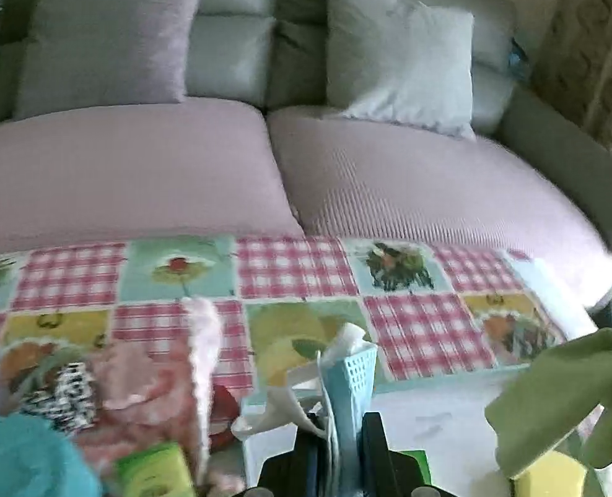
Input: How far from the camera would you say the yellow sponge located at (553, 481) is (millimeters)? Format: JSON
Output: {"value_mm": 211}
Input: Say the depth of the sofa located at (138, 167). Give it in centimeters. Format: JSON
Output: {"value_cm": 52.9}
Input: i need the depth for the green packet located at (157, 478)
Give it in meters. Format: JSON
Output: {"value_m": 0.187}
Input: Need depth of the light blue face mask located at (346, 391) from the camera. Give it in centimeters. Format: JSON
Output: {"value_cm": 10.4}
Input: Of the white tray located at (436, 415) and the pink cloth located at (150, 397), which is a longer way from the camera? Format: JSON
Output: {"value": "white tray"}
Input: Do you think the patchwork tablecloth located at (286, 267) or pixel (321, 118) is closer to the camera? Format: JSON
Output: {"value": "patchwork tablecloth located at (286, 267)"}
